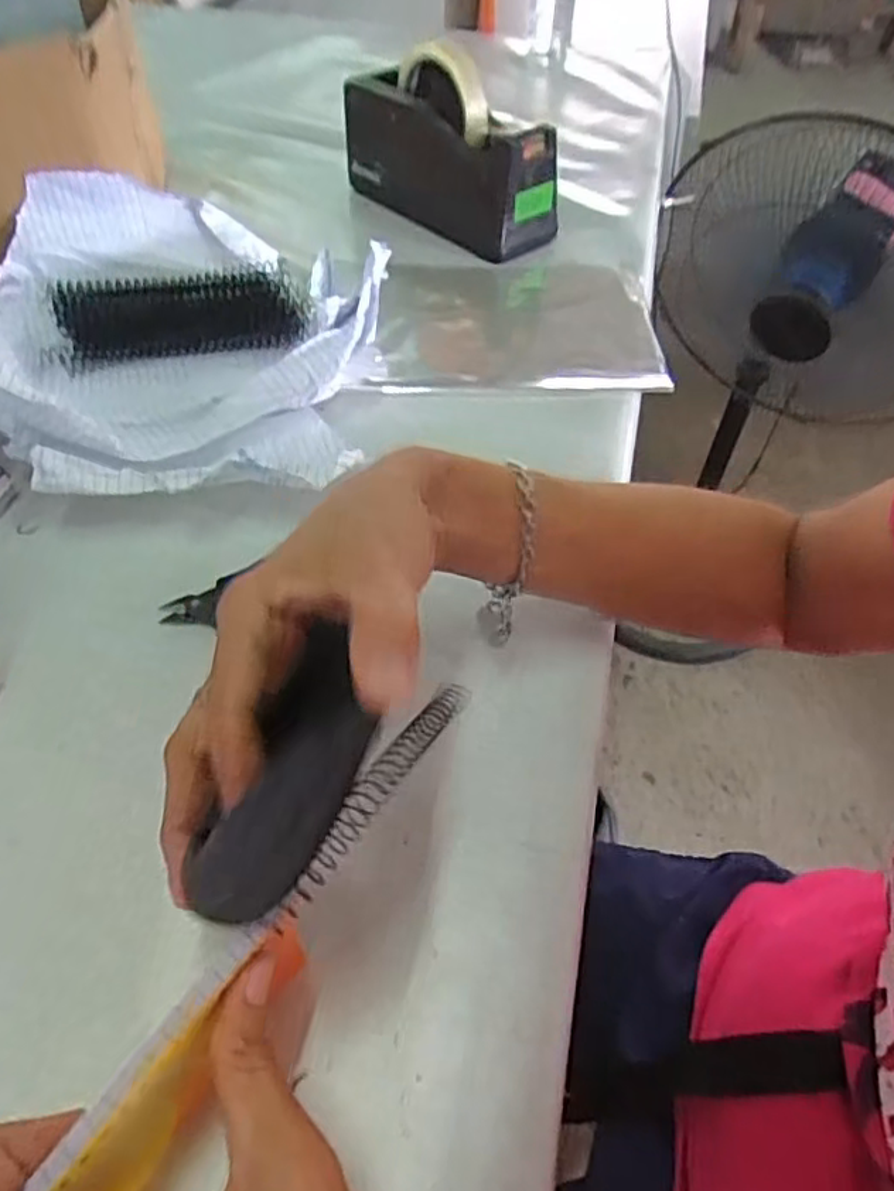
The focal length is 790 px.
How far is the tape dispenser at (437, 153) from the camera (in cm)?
67.2
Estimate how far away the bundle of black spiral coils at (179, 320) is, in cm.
58.1
